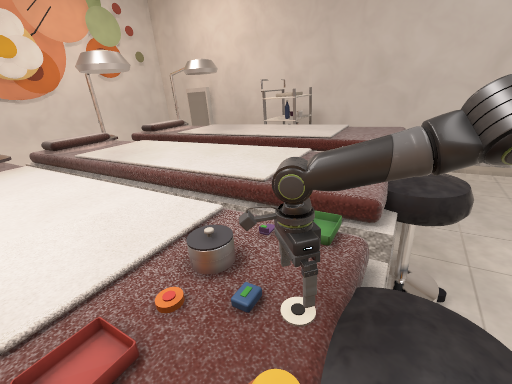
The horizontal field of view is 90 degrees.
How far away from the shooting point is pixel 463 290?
1.440m

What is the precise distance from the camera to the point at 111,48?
4.255 meters

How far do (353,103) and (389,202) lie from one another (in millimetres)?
2849

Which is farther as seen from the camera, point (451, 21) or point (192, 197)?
point (451, 21)

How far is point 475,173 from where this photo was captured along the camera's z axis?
10.149 ft

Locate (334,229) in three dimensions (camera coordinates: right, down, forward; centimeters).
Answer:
(22.6, 10.8, 73.5)

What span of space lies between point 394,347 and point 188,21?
530.7 cm

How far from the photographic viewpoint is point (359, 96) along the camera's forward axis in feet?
11.389

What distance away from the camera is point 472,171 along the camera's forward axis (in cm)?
310.1

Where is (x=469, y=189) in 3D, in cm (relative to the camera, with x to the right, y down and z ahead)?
(89.7, -1.0, 107.1)

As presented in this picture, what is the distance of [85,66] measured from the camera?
74.80 inches

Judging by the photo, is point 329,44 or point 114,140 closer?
point 114,140

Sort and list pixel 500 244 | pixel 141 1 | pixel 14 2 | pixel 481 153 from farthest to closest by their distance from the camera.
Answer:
pixel 141 1 → pixel 14 2 → pixel 500 244 → pixel 481 153

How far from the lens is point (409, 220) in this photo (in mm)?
1075

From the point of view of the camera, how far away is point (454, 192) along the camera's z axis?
1.043 m

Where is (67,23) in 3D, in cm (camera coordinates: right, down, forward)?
(-272.8, -243.9, 369.2)

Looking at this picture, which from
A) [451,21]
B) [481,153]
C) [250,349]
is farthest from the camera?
[451,21]

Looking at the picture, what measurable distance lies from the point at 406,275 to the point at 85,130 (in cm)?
471.7

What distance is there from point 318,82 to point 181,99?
2.809 m

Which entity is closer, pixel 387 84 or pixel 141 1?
pixel 387 84

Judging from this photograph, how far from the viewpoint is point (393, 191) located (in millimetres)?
1106

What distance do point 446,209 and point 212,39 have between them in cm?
447.0

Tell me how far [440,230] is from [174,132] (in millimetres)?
2965
